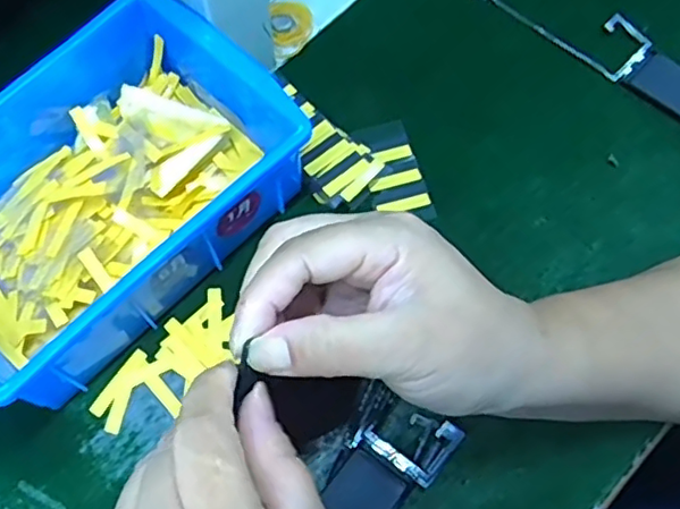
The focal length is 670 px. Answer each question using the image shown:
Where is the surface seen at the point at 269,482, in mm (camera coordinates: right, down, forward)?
(-23, 75, 213)

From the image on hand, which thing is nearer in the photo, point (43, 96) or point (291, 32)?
point (43, 96)

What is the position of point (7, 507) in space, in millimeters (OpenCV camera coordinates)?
(-165, 126, 317)

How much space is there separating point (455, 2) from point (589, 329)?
0.274 meters

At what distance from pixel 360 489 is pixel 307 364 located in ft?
0.346

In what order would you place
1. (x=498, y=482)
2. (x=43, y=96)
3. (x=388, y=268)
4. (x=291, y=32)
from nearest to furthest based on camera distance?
(x=388, y=268) → (x=498, y=482) → (x=43, y=96) → (x=291, y=32)

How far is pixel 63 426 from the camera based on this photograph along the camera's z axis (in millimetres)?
333

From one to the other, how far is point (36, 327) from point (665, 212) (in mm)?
343

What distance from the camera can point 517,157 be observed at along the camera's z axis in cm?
40.0

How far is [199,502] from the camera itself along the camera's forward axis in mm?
182

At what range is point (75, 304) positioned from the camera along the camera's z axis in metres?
0.335

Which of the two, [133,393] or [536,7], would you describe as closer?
[133,393]

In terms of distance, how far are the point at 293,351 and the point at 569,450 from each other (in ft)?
0.580

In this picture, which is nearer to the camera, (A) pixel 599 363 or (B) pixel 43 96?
(A) pixel 599 363

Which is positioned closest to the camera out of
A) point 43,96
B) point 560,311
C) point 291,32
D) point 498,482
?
point 560,311

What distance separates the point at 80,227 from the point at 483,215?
0.720 ft

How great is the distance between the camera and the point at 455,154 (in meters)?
0.397

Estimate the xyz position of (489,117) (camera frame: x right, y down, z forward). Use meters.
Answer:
(0.088, -0.080, 0.411)

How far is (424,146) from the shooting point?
1.307ft

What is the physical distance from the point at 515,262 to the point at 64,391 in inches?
9.69

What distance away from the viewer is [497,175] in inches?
15.51

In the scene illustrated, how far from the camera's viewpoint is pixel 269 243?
0.821 ft

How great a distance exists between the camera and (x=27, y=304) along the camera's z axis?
0.335 meters
